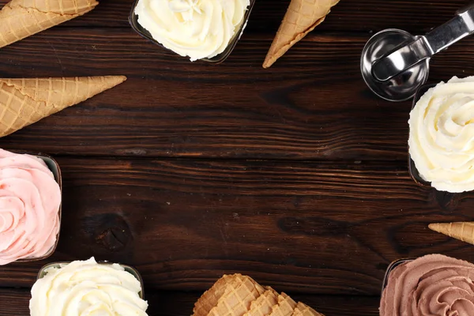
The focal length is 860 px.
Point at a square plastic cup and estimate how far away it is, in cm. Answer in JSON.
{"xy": [59, 182], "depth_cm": 59.4}
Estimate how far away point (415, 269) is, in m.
0.561
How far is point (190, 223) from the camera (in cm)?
61.5
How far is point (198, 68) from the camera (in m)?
0.615
